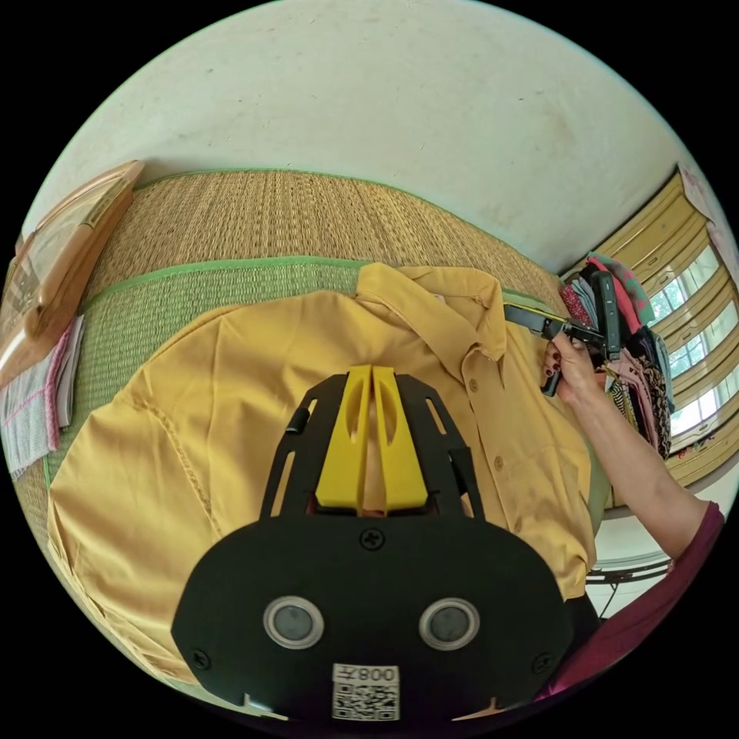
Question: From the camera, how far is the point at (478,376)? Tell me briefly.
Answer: The scene depth at the point at (478,376) is 25.1 centimeters.

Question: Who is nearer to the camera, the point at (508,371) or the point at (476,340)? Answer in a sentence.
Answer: Of the two, the point at (508,371) and the point at (476,340), the one nearest the camera is the point at (476,340).

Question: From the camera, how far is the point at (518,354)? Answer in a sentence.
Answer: Judging by eye, the point at (518,354) is 31.7 centimeters from the camera.

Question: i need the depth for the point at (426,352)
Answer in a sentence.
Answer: Along the camera's viewing axis, the point at (426,352) is 22.5 centimeters out.

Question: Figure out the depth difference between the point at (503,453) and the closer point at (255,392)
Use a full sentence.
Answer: The depth of the point at (503,453) minus the depth of the point at (255,392) comes out to 8.4 centimeters.

